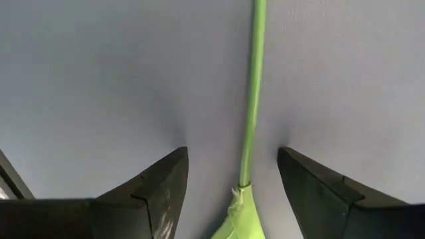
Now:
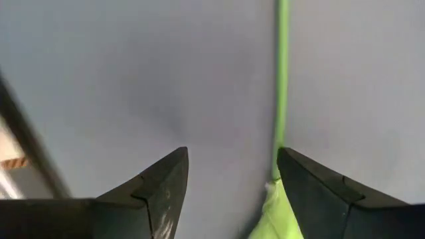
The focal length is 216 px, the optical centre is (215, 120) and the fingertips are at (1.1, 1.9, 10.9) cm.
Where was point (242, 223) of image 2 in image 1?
[206, 224]
